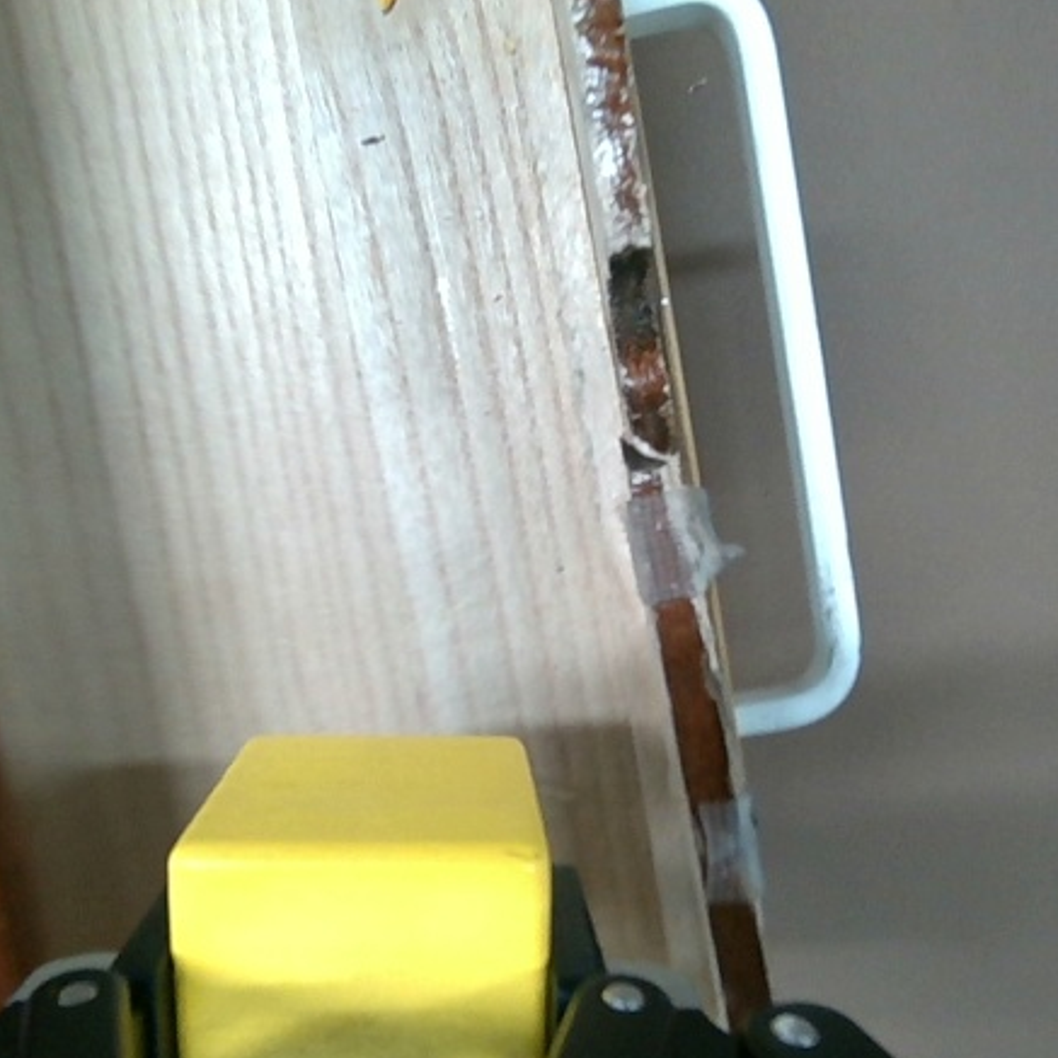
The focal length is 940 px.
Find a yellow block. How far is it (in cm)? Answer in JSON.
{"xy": [359, 880], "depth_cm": 12.2}
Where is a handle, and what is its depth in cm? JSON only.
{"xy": [763, 112], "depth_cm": 20.5}
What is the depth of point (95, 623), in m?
0.233
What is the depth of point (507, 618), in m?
0.219
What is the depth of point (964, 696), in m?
0.338
